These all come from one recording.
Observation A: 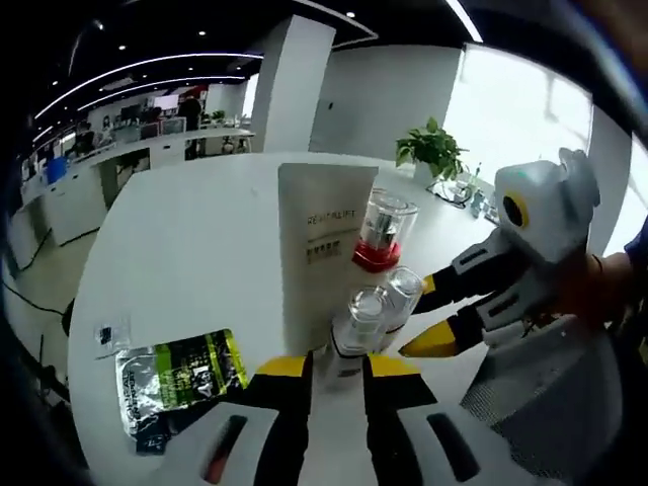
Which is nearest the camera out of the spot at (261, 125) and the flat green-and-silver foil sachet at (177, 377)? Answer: flat green-and-silver foil sachet at (177, 377)
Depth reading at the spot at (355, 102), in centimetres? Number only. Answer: 248.4
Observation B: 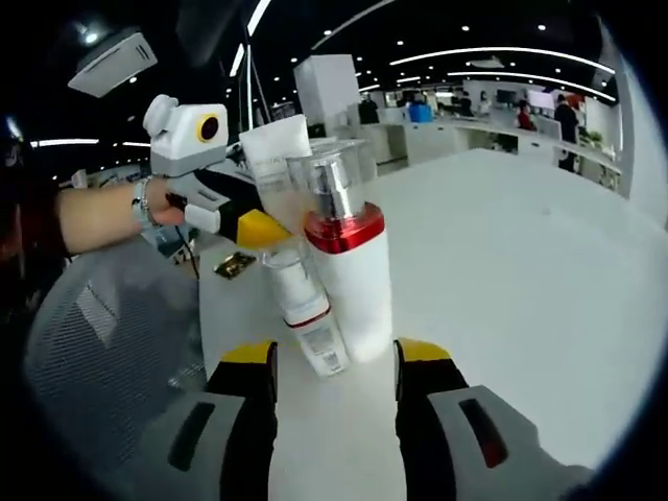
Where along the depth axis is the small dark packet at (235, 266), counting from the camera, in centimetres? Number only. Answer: 33.9
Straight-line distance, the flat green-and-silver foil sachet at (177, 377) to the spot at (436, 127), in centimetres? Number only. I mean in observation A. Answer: 131.0
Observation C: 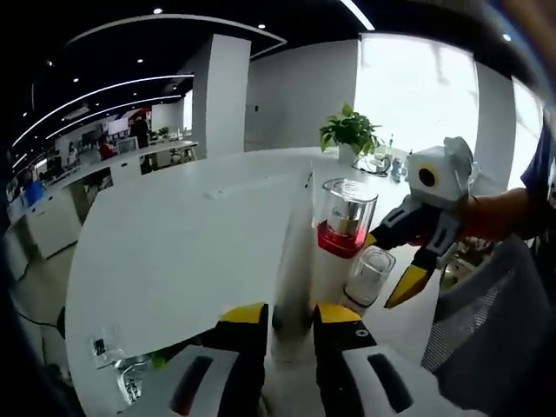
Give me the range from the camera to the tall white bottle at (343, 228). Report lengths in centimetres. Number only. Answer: 12.9
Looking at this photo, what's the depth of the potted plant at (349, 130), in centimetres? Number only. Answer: 94.6
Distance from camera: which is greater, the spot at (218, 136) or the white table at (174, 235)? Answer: spot at (218, 136)
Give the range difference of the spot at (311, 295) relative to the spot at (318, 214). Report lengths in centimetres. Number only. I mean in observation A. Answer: 2.5
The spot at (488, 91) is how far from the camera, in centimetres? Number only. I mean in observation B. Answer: 307.1
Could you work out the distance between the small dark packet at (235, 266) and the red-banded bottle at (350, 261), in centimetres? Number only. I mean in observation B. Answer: 29.1
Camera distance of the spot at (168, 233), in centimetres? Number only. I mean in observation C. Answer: 33.1
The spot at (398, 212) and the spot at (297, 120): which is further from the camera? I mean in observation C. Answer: spot at (297, 120)
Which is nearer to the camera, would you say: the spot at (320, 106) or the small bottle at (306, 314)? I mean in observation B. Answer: small bottle at (306, 314)
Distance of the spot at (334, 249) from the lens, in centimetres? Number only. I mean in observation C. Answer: 13.0
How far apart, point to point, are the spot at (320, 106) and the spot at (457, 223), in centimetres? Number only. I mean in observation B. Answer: 413.6
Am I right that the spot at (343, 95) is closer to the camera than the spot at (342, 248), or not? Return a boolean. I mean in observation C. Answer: false
